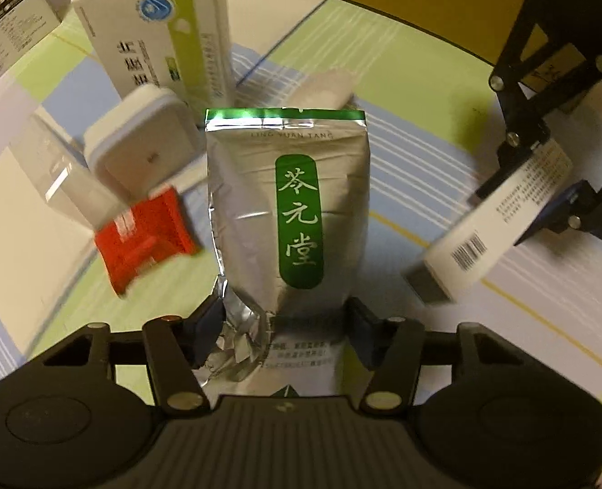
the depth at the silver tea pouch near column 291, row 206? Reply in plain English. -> Seen from the camera, the silver tea pouch near column 291, row 206 lies at a depth of 10.5 cm.
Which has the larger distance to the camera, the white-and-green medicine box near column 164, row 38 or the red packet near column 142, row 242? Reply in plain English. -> Seen from the camera, of the white-and-green medicine box near column 164, row 38 and the red packet near column 142, row 242 the further one is the red packet.
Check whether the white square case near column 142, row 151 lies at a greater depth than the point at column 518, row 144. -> Yep
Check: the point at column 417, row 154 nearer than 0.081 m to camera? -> Nope
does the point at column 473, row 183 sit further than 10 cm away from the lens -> Yep
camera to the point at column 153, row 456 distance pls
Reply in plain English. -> The camera sees the point at column 153, row 456 at a depth of 4.5 cm.
